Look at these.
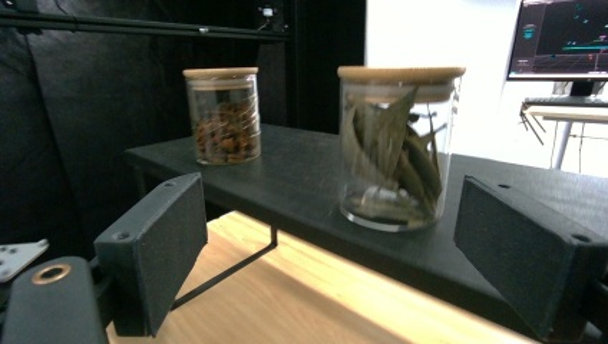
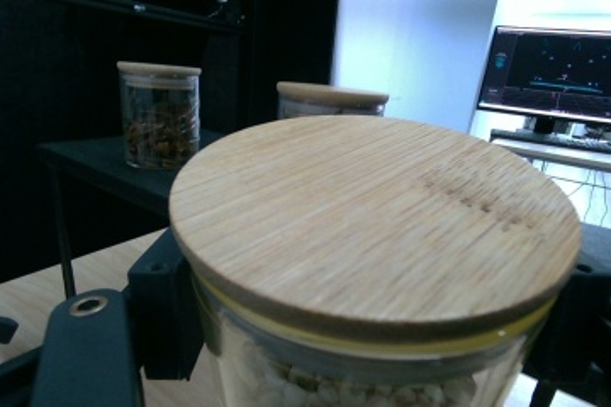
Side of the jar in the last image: left.
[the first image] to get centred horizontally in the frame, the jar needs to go left.
